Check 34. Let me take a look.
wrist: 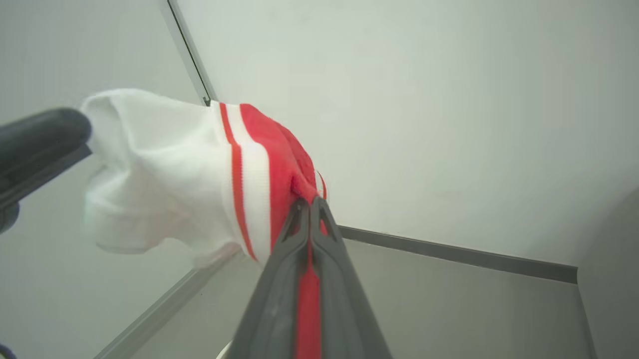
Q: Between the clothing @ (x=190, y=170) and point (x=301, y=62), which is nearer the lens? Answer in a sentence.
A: The nearer to the camera, of point (x=301, y=62) and the clothing @ (x=190, y=170), is the clothing @ (x=190, y=170).
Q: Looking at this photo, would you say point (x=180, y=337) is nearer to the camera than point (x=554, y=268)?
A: No
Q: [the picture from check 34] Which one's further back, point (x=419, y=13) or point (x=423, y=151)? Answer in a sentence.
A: For point (x=419, y=13) versus point (x=423, y=151), the deeper object is point (x=423, y=151).
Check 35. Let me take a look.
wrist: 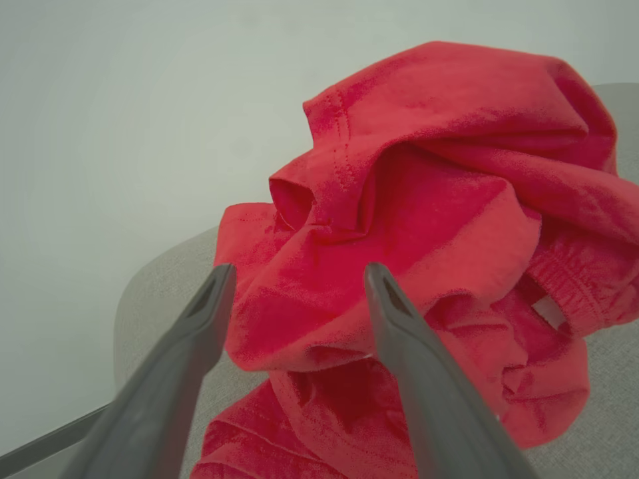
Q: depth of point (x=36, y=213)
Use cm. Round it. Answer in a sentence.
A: From where the picture was taken, point (x=36, y=213) is about 38 centimetres away.
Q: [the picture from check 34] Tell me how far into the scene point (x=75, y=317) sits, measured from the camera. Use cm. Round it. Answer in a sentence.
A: The camera is separated from point (x=75, y=317) by 49 centimetres.
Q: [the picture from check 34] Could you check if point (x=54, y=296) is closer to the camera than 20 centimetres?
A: No
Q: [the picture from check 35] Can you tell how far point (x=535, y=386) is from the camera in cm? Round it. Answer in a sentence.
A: In camera coordinates, point (x=535, y=386) has a depth of 15 centimetres.
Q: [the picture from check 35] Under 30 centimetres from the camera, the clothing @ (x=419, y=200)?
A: Yes
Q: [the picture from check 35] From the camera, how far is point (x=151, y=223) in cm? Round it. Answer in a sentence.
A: From the lens, point (x=151, y=223) is about 45 centimetres away.
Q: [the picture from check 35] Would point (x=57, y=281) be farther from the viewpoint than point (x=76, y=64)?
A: Yes
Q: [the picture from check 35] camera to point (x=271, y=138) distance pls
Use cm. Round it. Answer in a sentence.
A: The z-distance from the camera to point (x=271, y=138) is 46 centimetres.
